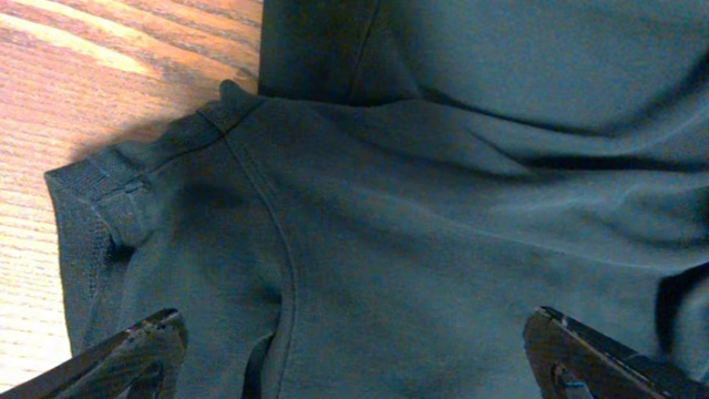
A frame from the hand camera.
[INFO] hand lateral shift for the cloth near x=449, y=182: right by 5.2 cm
[INFO] the cloth near x=449, y=182 depth estimate: 20.2 cm
